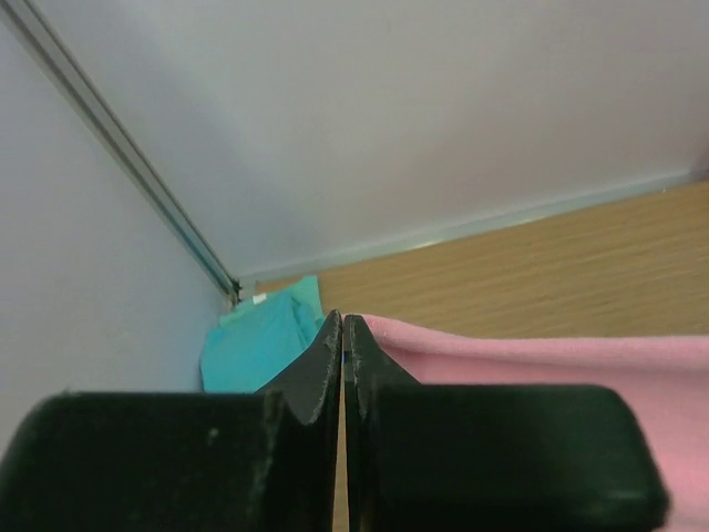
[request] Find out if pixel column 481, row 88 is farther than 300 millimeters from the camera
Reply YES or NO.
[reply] YES
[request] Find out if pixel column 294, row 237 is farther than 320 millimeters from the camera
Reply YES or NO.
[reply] YES
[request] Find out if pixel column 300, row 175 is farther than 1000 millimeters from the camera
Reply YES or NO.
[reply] NO
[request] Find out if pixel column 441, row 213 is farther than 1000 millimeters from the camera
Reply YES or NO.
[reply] NO
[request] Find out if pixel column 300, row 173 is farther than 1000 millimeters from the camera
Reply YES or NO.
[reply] NO
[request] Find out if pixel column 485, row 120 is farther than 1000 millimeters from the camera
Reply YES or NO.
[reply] NO
